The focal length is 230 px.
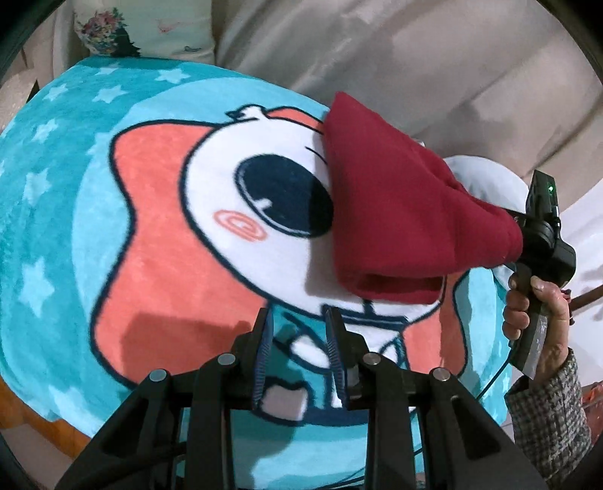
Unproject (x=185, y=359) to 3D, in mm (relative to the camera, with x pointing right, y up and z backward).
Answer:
(-81, -74, -136)

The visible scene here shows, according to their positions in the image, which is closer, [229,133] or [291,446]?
[291,446]

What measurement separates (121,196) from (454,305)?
0.416 metres

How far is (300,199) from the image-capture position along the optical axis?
230mm

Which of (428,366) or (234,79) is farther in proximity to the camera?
(234,79)

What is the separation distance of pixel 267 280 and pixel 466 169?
0.433m

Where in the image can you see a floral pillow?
(150, 29)

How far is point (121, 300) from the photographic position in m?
0.131

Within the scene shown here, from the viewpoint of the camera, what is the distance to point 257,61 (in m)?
0.304

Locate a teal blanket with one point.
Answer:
[49, 225]

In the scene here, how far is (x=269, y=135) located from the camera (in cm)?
25.0

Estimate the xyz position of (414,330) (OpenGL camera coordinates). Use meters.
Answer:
(0.125, -0.084, -0.224)

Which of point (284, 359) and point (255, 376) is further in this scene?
point (284, 359)

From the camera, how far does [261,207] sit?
209 millimetres

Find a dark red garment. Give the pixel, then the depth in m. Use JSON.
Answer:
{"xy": [407, 210], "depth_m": 0.171}

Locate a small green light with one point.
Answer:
(550, 188)

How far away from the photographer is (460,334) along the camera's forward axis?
0.844 feet

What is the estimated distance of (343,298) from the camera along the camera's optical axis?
0.677 feet

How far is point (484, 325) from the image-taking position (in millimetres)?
290

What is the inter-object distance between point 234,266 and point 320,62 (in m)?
0.368

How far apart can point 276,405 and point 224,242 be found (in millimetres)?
136
